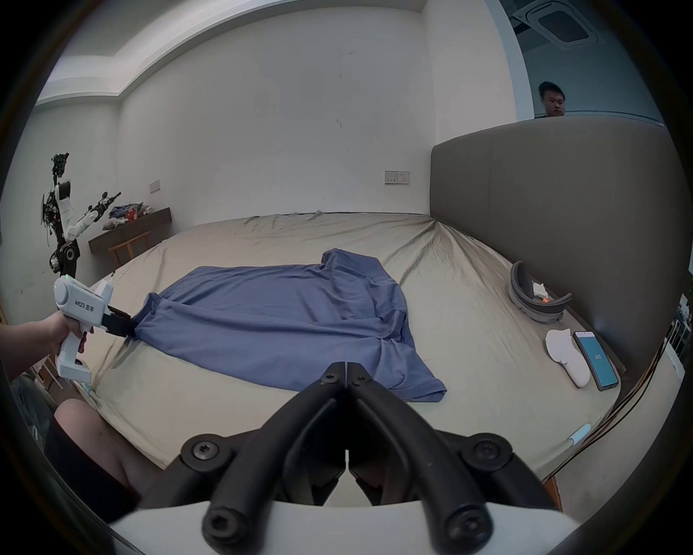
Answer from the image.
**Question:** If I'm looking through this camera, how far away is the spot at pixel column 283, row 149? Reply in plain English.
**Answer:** Roughly 1205mm from the viewpoint.

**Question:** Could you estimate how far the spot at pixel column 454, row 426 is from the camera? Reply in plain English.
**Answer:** The depth is 178mm.

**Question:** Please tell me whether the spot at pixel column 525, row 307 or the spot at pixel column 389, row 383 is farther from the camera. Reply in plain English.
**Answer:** The spot at pixel column 525, row 307.

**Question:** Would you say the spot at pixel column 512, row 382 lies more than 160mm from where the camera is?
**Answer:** Yes.

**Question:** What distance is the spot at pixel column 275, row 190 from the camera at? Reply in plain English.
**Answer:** Roughly 1344mm.

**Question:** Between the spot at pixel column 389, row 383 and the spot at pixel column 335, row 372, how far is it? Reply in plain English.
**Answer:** I'd say 178mm.

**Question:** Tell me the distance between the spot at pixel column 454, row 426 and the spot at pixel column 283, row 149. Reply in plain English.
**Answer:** approx 1586mm

